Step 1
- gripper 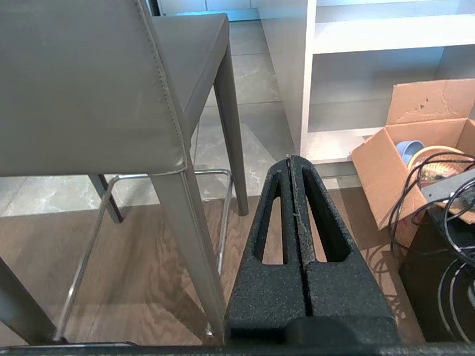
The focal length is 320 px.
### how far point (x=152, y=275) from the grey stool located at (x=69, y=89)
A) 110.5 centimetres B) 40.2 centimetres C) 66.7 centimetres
C) 66.7 centimetres

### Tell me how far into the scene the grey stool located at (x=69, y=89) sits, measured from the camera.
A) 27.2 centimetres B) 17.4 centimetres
A) 27.2 centimetres

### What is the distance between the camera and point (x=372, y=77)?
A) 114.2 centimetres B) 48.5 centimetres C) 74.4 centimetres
A) 114.2 centimetres

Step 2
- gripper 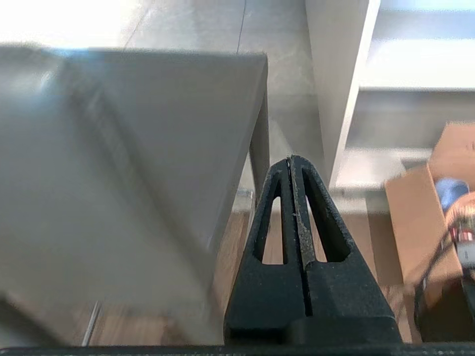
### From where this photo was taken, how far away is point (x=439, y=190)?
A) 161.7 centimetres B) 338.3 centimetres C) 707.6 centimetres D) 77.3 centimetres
D) 77.3 centimetres

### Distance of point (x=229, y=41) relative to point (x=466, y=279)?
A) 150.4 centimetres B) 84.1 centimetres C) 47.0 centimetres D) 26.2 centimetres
A) 150.4 centimetres

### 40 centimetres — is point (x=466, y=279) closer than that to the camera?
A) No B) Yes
A) No

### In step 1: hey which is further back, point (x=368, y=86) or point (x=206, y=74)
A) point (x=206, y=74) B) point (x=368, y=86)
B) point (x=368, y=86)

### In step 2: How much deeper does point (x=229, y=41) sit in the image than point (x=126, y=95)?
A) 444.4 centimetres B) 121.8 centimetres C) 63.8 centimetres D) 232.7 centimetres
B) 121.8 centimetres

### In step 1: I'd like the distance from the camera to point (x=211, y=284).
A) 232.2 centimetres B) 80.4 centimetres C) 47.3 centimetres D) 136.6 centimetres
C) 47.3 centimetres

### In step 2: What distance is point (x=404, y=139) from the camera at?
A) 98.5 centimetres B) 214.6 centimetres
A) 98.5 centimetres

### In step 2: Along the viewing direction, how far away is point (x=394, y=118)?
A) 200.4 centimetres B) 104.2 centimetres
B) 104.2 centimetres

